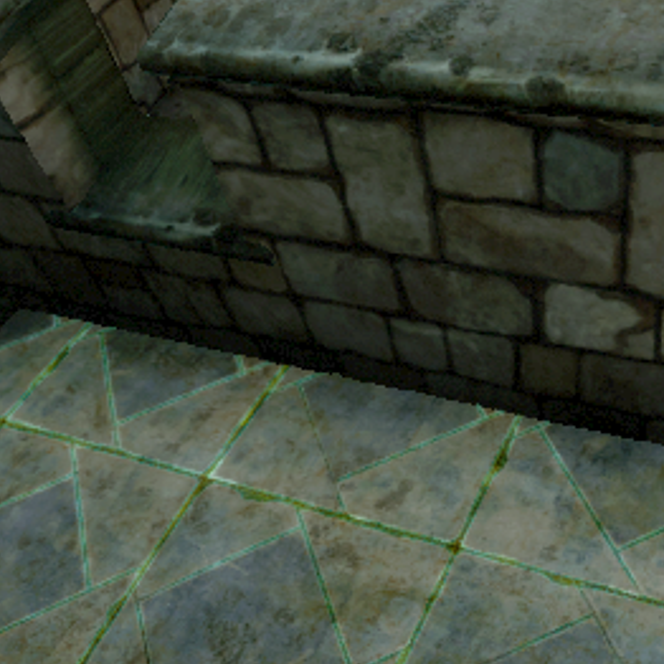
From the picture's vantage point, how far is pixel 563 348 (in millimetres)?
3075

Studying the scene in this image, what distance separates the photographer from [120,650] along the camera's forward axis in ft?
10.6

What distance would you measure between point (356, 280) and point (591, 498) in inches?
51.5

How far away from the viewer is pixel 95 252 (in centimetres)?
408

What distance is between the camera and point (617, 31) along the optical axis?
232 cm

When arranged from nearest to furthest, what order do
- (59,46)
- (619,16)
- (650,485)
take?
(619,16) < (650,485) < (59,46)

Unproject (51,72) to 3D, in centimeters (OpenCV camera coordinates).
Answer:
(-111, -106, 372)

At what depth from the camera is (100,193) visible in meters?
3.94

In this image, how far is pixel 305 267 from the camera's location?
135 inches

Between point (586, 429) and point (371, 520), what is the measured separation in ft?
3.29

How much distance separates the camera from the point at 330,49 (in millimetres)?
2661

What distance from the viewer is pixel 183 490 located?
3.70 metres

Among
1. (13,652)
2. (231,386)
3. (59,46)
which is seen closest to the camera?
(13,652)

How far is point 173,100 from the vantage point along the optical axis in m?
6.04

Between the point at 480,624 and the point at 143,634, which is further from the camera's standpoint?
the point at 143,634

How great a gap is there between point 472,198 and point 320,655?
175 centimetres

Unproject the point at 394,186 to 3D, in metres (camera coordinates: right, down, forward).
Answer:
(0.24, -0.50, 2.87)

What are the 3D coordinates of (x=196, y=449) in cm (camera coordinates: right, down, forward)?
(-58, 55, 385)

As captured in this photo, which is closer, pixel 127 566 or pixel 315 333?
pixel 127 566

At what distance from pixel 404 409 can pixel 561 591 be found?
3.74 feet

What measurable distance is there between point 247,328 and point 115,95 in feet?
3.93

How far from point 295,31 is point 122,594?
2246 mm

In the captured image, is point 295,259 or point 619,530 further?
point 295,259
